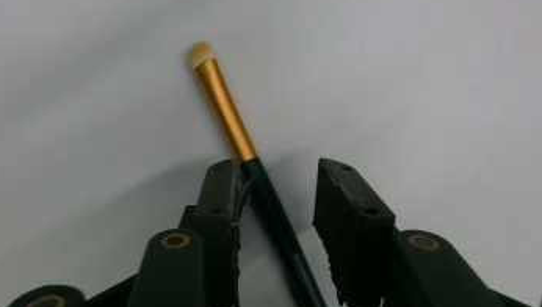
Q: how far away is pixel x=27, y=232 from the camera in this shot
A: It's 10.5 centimeters away.
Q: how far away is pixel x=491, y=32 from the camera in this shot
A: It's 13.5 centimeters away.
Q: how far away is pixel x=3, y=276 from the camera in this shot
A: It's 10.3 centimeters away.
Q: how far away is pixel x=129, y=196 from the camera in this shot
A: It's 11.1 centimeters away.
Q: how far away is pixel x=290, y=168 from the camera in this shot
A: It's 11.9 centimeters away.
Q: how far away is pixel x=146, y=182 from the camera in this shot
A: It's 11.2 centimeters away.
